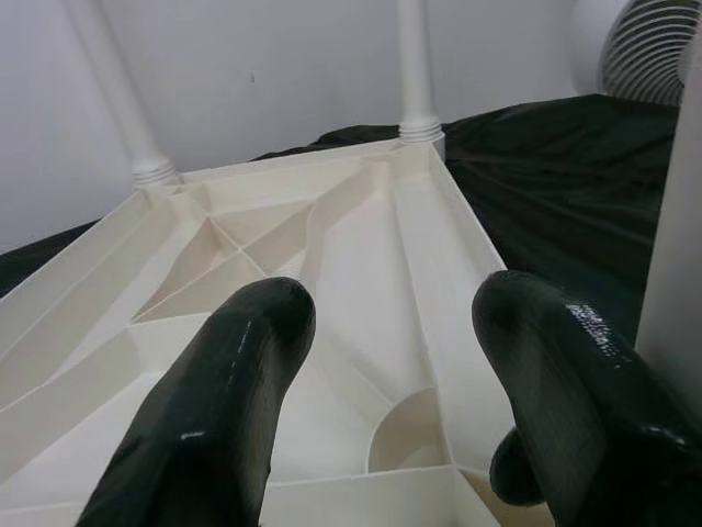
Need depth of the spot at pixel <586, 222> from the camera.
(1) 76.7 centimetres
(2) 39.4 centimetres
(2) 39.4 centimetres
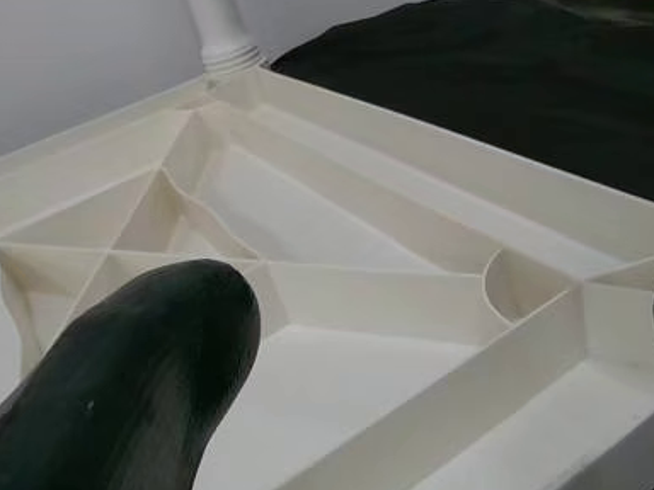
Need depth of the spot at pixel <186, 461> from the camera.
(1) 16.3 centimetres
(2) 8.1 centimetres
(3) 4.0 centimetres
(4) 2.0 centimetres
(2) 8.1 centimetres
